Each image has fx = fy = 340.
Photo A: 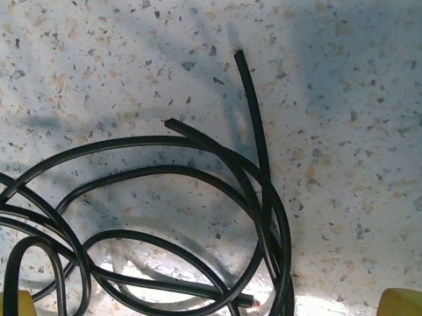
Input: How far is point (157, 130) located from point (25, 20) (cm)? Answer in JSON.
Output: {"result_cm": 6.9}
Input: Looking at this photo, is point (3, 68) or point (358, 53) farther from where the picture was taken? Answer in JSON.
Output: {"result": "point (3, 68)"}
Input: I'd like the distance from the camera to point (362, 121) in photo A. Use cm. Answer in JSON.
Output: {"result_cm": 11.0}
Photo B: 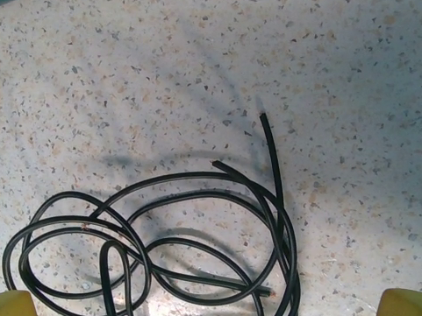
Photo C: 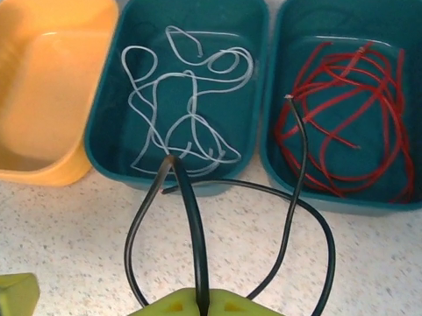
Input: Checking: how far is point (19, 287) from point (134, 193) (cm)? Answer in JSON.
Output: {"result_cm": 20.7}
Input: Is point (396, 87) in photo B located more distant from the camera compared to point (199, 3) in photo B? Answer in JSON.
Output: {"result": false}
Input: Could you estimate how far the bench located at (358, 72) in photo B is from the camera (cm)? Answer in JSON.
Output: {"result_cm": 15.7}
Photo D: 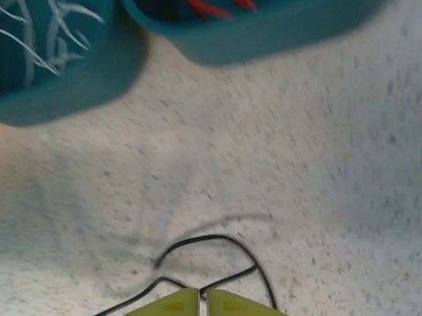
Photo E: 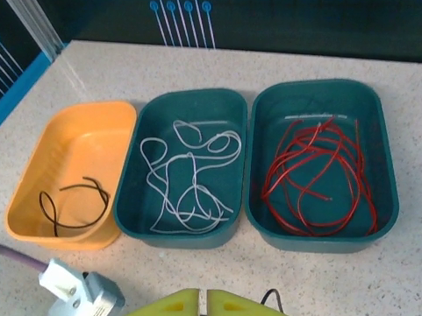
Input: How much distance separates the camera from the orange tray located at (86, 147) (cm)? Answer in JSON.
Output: {"result_cm": 59.3}
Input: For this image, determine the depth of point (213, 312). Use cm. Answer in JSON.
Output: {"result_cm": 7.4}
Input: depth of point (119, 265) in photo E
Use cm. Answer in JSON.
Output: {"result_cm": 45.2}
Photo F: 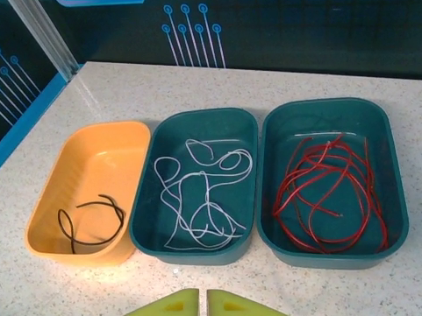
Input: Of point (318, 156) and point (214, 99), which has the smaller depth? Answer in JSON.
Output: {"result": "point (318, 156)"}
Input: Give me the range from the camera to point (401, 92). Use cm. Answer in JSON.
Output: {"result_cm": 56.8}
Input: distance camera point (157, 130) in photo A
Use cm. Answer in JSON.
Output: {"result_cm": 12.5}
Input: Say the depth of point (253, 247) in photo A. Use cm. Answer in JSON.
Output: {"result_cm": 12.0}
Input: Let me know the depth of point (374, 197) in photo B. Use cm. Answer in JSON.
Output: {"result_cm": 15.3}
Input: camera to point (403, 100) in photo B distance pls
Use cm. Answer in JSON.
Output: {"result_cm": 15.2}
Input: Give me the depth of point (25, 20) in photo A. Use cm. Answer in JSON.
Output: {"result_cm": 13.4}
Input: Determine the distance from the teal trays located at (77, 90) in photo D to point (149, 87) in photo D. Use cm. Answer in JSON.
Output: {"result_cm": 5.6}
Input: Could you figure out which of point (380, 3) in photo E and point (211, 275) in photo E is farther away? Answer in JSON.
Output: {"result": "point (380, 3) in photo E"}
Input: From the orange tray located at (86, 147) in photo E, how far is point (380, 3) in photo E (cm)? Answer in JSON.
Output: {"result_cm": 51.5}
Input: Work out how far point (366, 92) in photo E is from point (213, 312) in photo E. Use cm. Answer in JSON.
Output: {"result_cm": 46.1}
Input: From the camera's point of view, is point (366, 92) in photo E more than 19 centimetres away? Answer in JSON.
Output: {"result": true}
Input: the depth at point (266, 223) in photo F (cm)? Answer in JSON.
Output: {"result_cm": 43.6}
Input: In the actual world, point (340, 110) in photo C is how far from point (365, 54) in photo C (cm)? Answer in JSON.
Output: {"result_cm": 8.3}
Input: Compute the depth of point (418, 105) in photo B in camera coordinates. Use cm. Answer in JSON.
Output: {"result_cm": 15.0}
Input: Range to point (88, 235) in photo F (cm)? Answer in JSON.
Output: {"result_cm": 52.5}
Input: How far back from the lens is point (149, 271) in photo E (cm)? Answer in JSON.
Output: {"result_cm": 43.8}
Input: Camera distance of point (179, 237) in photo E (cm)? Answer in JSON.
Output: {"result_cm": 38.8}
